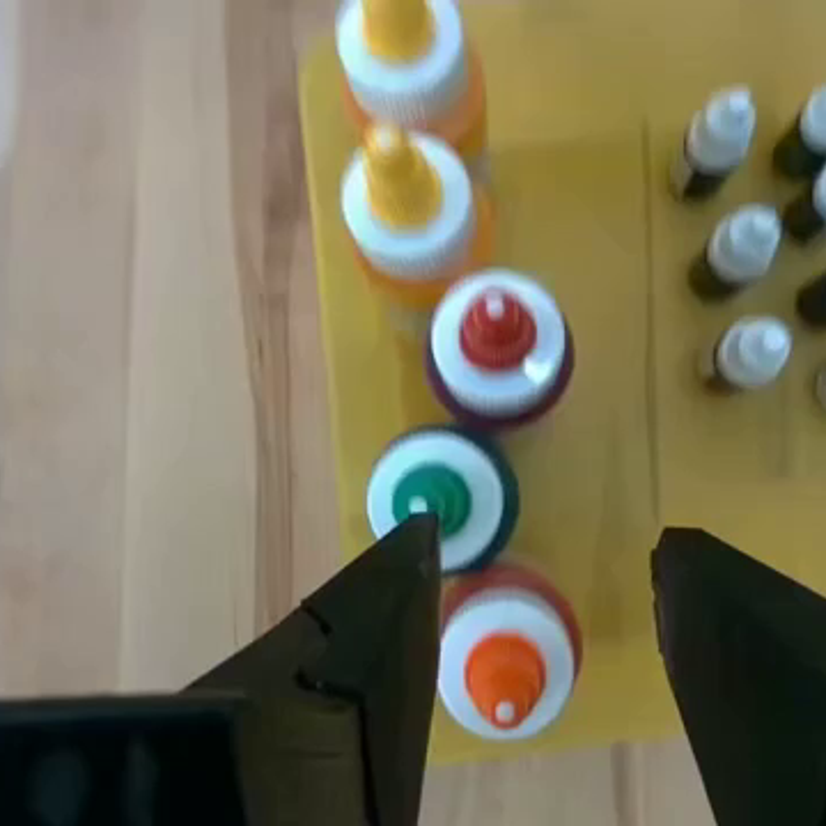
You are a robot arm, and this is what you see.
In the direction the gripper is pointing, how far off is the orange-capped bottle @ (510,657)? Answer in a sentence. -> Measured along the approach axis, the fingertips are short of the orange-capped bottle @ (510,657) by 18 mm.
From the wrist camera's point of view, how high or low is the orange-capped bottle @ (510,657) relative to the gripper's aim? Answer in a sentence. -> To bring the jaws onto the orange-capped bottle @ (510,657) vertically in the wrist view, the gripper should travel 33 mm down.
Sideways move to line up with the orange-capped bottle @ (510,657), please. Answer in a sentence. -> For the fingers to line up with the orange-capped bottle @ (510,657), the hand should shift 6 mm to the left.
